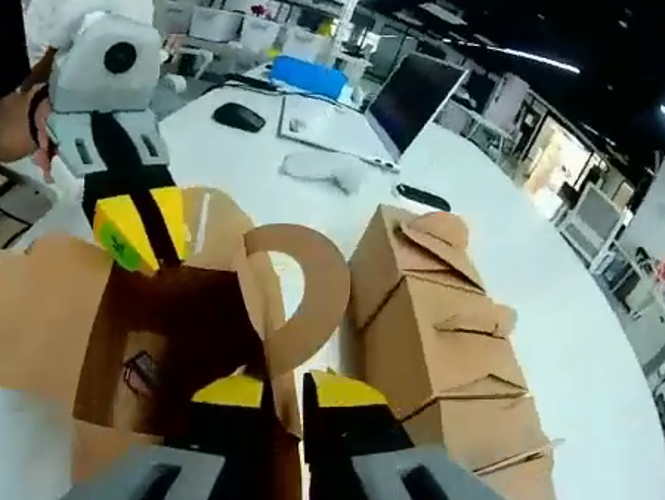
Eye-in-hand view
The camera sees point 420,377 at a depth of 6.7 in.
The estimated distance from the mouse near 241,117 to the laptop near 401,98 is 15.5 in.
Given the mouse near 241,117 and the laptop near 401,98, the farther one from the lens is the laptop.
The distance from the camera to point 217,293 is 7.2 in.
